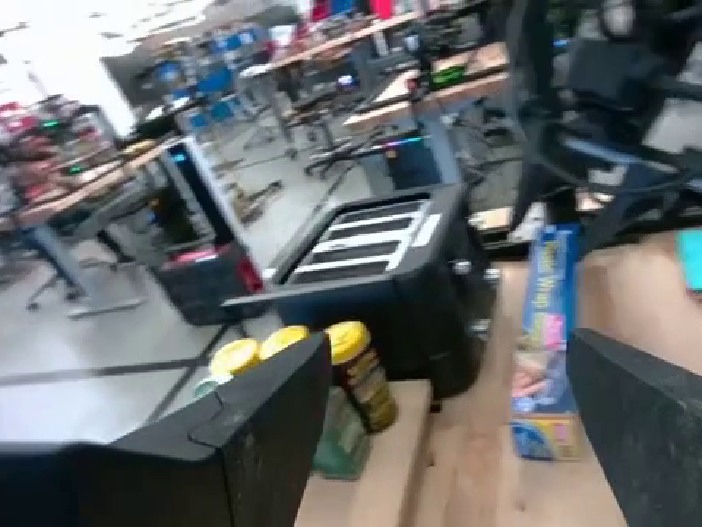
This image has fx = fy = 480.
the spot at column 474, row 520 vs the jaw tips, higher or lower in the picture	lower
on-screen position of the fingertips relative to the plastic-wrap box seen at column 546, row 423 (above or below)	above
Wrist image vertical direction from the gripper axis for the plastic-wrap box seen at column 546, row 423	down
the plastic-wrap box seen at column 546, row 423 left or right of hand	right
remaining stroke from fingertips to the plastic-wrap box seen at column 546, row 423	9.6 in
